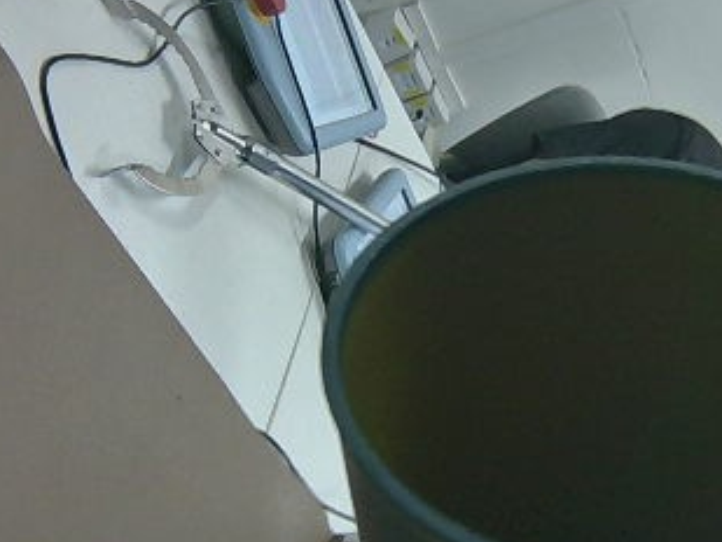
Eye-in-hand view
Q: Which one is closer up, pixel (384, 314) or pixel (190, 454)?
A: pixel (384, 314)
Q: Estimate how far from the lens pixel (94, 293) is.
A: roughly 492 millimeters
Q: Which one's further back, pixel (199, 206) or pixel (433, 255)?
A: pixel (199, 206)
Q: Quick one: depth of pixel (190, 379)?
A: roughly 540 millimeters
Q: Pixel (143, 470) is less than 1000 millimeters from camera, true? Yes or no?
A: yes
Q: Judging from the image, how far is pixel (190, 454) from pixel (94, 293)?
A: roughly 90 millimeters
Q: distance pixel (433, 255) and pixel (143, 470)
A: roughly 348 millimeters
